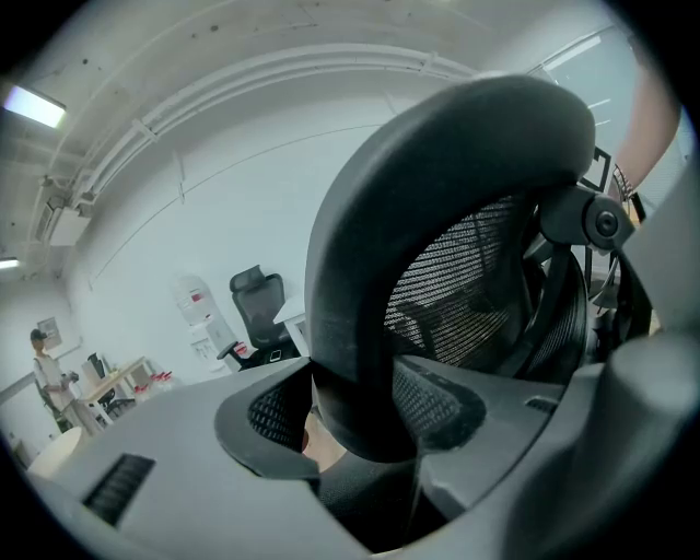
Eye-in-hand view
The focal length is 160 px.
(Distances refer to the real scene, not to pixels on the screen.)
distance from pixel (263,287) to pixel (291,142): 1.58 meters
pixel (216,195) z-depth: 1.39 meters
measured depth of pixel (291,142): 1.46 meters
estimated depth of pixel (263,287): 1.49 meters
